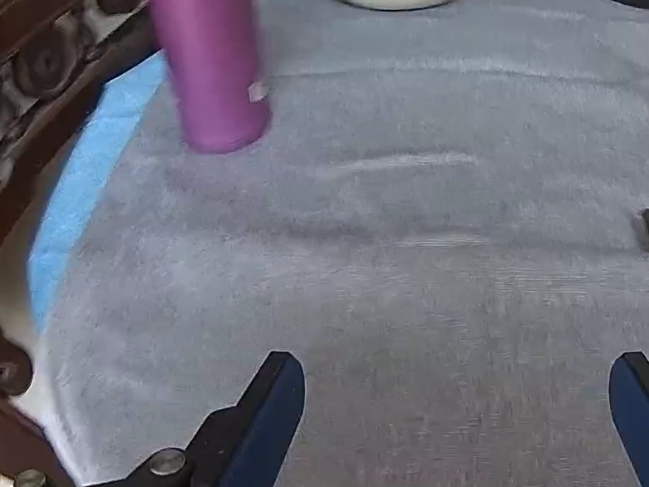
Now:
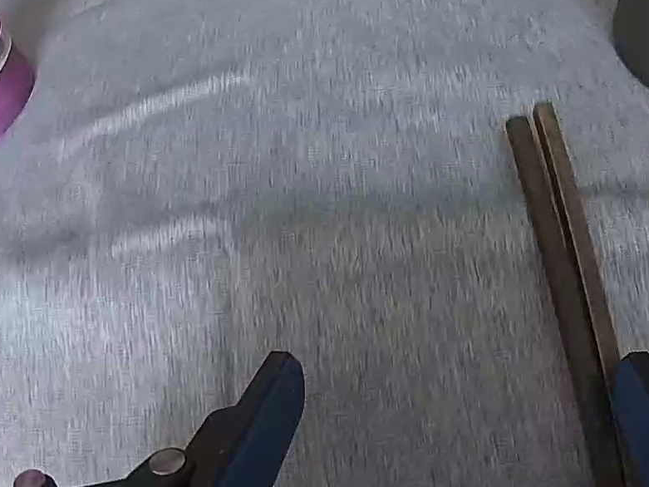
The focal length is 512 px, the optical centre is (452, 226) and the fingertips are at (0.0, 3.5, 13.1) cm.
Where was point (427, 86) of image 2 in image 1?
[590, 187]
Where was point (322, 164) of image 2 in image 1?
[535, 219]
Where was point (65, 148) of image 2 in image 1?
[324, 173]
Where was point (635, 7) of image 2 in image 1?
out of view
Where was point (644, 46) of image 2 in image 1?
out of view
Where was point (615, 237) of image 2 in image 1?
out of view
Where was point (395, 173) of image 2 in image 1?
[578, 231]
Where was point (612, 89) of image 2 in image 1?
out of view
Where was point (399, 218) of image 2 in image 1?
[586, 252]
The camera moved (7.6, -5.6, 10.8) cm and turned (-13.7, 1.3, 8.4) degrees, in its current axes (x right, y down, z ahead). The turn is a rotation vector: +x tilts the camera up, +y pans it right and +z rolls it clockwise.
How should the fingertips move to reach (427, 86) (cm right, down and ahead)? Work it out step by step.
In image 1: (590, 187)
Lens distortion: small
Without the rotation = (590, 187) rotated by (13.7, -1.3, -8.4) degrees = (568, 40)
Shift in x = 568 − 427 = 141 px
Pixels from centre = 568 − 452 = 116 px
Depth = (focal length × move right − pixels from centre × move ahead) / shift = (512 × 7.6 − 116 × 10.8) / 141 = (3891.2 − 1252.8) / 141 = 2638.4 / 141 = 18.7 cm
Right of the camera ≈ -0.9 cm
Down from the camera ≈ -5.3 cm
From the fingertips = (right, down, depth) − fingertips = (-0.9, -5.3, 18.7) − (0.0, 3.5, 13.1) = (-0.9, -8.8, 5.6) cm
Would closing now pinch that exact spot? no
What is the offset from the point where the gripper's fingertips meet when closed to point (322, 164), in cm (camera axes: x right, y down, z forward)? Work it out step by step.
In image 1: (535, 219)
Lens distortion: small
Without the rotation = (535, 219) rotated by (13.7, -1.3, -8.4) degrees = (515, 83)
Shift in x = 515 − 322 = 193 px
Pixels from centre = 515 − 452 = 63 px
Depth = (focal length × move right − pixels from centre × move ahead) / shift = (512 × 7.6 − 63 × 10.8) / 193 = (3891.2 − 680.4) / 193 = 3210.8 / 193 = 16.6 cm
Right of the camera = (x − centre x) × depth / focal length = (322 − 452) × 16.6 / 512 = -4.2 cm
Down from the camera = (y − centre y) × depth / focal length = (164 − 226) × 16.6 / 512 = -2.0 cm
From the fingertips = (right, down, depth) − fingertips = (-4.2, -2.0, 16.6) − (0.0, 3.5, 13.1) = (-4.2, -5.5, 3.5) cm
Would closing now pinch that exact spot? no
